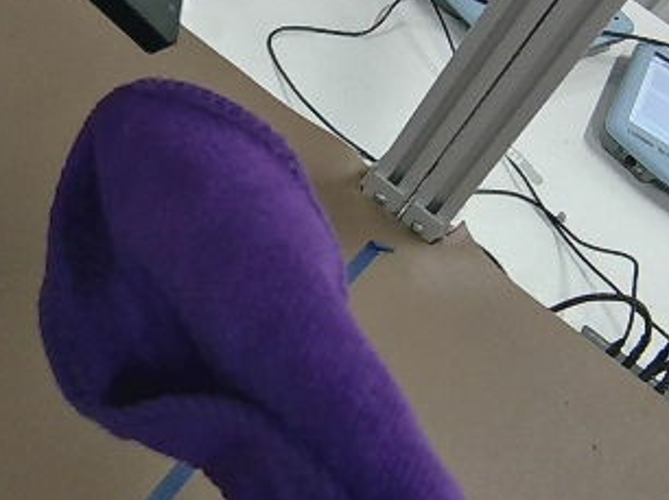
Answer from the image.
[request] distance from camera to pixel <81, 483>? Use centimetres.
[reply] Roughly 50.4 centimetres.
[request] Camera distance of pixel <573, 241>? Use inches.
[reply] Roughly 36.8 inches.
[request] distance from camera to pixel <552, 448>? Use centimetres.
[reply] Roughly 64.0 centimetres.
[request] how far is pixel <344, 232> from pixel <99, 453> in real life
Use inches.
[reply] Roughly 9.2 inches.
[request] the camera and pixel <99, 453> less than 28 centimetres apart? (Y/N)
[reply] N.
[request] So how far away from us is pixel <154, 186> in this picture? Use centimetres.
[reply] Roughly 19.5 centimetres.
